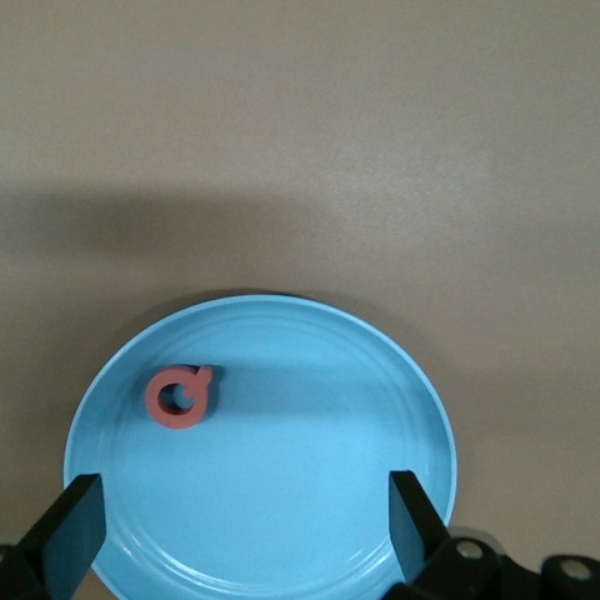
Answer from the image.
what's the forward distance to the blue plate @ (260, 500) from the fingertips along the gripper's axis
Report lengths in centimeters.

Roughly 9.4 cm

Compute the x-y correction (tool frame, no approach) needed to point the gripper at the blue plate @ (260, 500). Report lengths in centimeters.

Right 0.2 cm, down 6.0 cm

